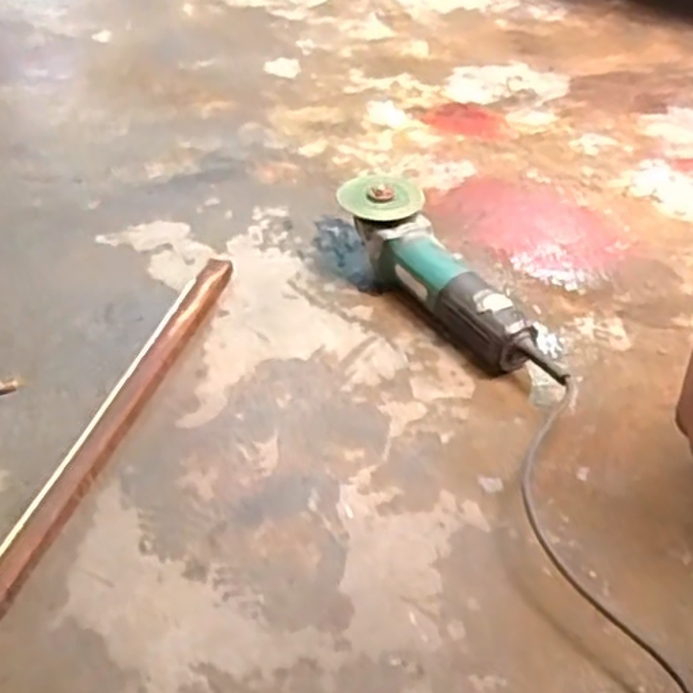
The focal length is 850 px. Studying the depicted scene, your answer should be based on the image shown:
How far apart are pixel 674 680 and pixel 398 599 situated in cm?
19.1

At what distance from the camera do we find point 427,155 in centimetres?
114.0

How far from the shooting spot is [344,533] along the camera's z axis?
656mm

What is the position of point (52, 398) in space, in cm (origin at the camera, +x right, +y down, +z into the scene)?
(-27.2, 4.8, 79.2)

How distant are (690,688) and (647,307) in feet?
1.386

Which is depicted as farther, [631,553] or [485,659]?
[631,553]

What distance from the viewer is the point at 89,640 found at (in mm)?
595

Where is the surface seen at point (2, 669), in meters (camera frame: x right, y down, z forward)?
(-0.233, 0.219, 0.580)

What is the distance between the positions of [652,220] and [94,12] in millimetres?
1101

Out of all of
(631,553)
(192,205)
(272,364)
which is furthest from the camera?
(192,205)

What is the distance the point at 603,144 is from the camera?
1.142 meters

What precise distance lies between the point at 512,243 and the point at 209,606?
556 millimetres

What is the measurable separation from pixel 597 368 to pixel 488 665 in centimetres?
33.2

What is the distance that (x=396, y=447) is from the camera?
72.6 cm

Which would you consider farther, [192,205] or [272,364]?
[192,205]

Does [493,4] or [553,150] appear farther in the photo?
[493,4]

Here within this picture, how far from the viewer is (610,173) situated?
3.568 ft

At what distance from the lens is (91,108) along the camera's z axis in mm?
1270

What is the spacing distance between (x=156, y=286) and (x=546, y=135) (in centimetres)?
59.2

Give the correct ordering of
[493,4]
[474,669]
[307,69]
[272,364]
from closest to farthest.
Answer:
[474,669] < [272,364] < [307,69] < [493,4]

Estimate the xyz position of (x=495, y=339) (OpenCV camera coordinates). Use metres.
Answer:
(0.137, -0.007, 0.776)

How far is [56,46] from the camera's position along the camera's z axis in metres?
1.430

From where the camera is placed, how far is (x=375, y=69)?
53.09 inches
